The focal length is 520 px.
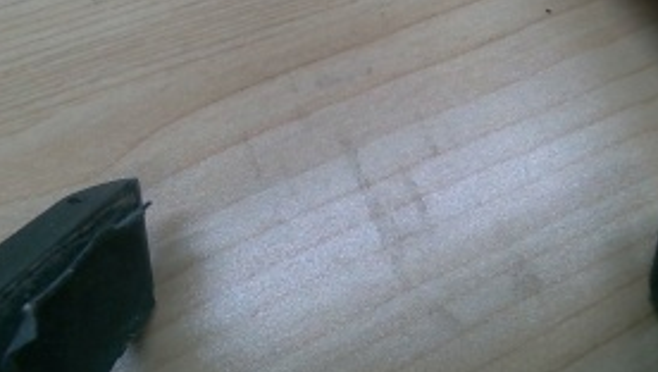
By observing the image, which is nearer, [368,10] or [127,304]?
[127,304]

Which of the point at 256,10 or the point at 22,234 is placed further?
the point at 256,10

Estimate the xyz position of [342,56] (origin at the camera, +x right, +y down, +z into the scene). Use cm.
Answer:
(0.3, -2.9, 11.4)

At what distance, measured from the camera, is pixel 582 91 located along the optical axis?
0.109 m

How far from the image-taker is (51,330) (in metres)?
0.064

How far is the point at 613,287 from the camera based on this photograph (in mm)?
96

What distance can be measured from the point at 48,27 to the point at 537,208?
11.5cm

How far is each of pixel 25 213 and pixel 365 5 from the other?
0.085m

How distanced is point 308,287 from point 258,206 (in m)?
0.019

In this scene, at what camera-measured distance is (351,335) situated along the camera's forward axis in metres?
0.095

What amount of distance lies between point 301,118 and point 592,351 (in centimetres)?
7.1

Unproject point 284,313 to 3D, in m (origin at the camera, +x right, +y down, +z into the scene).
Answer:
(-0.008, 0.023, 0.097)

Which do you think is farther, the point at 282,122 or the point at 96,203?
the point at 282,122

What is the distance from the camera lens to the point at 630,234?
0.324ft

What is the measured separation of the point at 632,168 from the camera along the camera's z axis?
103mm

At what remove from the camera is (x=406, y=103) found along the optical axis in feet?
0.359

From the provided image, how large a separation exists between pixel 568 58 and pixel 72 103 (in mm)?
109

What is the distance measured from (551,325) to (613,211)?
0.087ft

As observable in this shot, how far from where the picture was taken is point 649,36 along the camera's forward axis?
0.370 ft

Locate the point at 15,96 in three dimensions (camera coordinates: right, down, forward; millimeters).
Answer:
(-68, -20, 113)

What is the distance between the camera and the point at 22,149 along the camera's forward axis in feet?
0.358
